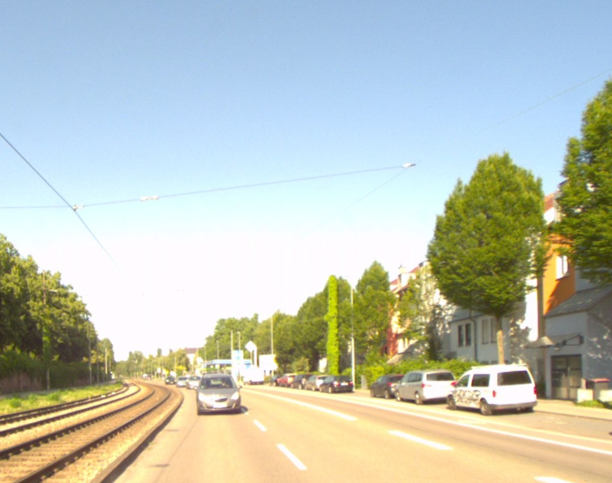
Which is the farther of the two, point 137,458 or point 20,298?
point 20,298

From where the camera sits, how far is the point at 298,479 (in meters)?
7.84

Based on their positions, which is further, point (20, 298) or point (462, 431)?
point (20, 298)

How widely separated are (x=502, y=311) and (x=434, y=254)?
4799 millimetres

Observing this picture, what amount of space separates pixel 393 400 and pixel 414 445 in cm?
2033

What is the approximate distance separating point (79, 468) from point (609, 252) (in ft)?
59.1

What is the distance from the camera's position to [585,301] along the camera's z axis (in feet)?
86.7

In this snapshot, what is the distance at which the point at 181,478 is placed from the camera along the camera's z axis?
787 cm

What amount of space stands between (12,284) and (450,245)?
3825 cm

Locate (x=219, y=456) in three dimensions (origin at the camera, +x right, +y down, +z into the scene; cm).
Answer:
(-170, 420, 991)

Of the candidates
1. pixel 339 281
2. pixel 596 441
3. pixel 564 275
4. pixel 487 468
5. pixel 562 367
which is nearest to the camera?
pixel 487 468

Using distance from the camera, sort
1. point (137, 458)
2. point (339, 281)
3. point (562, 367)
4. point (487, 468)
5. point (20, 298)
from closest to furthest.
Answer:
point (487, 468) → point (137, 458) → point (562, 367) → point (20, 298) → point (339, 281)

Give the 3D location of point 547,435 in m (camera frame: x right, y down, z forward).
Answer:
(6.67, 5.50, 15.65)

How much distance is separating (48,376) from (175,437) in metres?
43.0

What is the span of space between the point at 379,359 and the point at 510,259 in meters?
21.2

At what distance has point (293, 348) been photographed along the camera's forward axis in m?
72.7

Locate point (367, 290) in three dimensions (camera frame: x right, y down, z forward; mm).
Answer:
(4942, 4433, 48344)

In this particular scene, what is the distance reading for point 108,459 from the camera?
9619 millimetres

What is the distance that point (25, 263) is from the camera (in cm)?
4847

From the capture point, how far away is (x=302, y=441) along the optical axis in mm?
12132

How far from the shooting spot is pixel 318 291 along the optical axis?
66.7m

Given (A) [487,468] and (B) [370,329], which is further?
(B) [370,329]

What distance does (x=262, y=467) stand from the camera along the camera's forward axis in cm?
888
